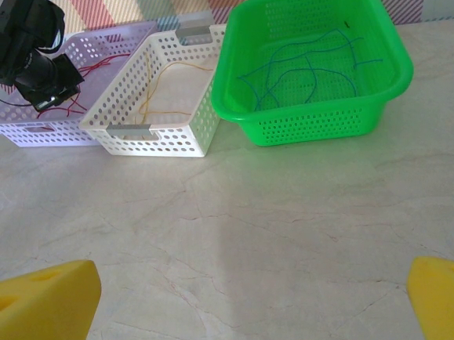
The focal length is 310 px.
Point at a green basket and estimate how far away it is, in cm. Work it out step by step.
Position in the image: (314, 122)
Edges: (214, 77), (404, 48)
Size in pixels = √((404 - 214)² + (77 - 48)²) = 192 px
Physical size ≈ 26.5 cm
Distance = focal length · physical size / size in pixels = 310 · 26.5 / 192 = 42.8 cm
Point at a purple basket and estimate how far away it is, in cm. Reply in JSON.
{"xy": [47, 134], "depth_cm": 57.8}
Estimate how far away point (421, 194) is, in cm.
37.0
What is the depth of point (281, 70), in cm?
59.5
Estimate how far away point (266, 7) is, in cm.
62.7
